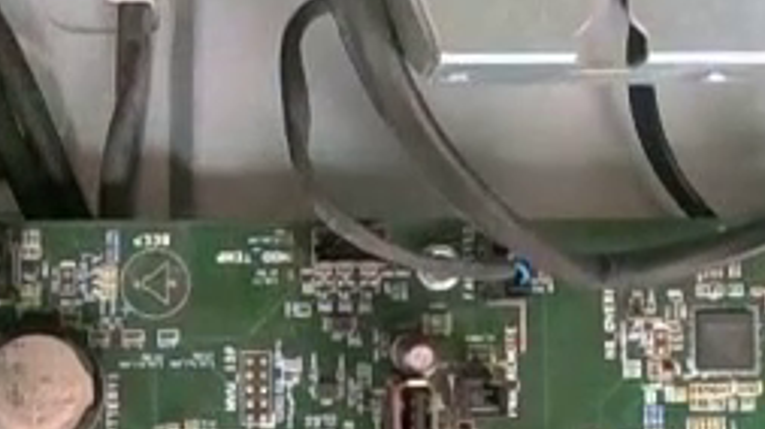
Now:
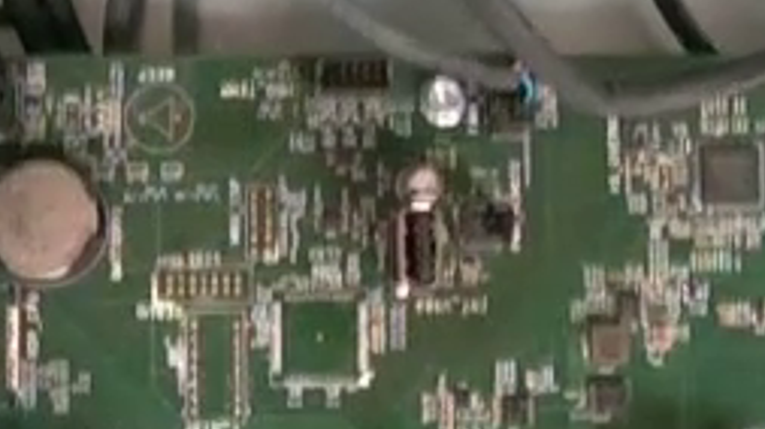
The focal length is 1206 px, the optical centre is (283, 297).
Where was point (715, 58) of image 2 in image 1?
[711, 225]
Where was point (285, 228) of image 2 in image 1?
[281, 395]
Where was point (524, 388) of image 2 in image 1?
out of view
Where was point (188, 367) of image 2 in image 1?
out of view
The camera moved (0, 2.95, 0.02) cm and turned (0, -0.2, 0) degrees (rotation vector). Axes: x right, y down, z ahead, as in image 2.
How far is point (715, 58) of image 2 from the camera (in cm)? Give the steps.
Same point in image 1: (711, 225)
Lens distortion: small
Without the rotation = (711, 225) rotated by (0, 0.2, 0) degrees = (716, 225)
Disparity in y = 225 - 58 = 167 px
Pixels from centre = 225 - 297 = -72 px
Depth = (focal length * move down - pixels from centre * move ahead) / disparity = (1206 * 2.95 - (-72) * 0.02) / 167 = (3557.7 - (-1.44)) / 167 = 3559.14 / 167 = 21.3 cm
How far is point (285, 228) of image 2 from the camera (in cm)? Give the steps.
Same point in image 1: (281, 395)
Lens distortion: small
Without the rotation = (281, 395) rotated by (0, 0.2, 0) degrees = (285, 395)
Disparity in y = 395 - 228 = 167 px
Pixels from centre = 395 - 297 = 98 px
Depth = (focal length * move down - pixels from centre * move ahead) / disparity = (1206 * 2.95 - 98 * 0.02) / 167 = (3557.7 - 1.96) / 167 = 3555.74 / 167 = 21.3 cm
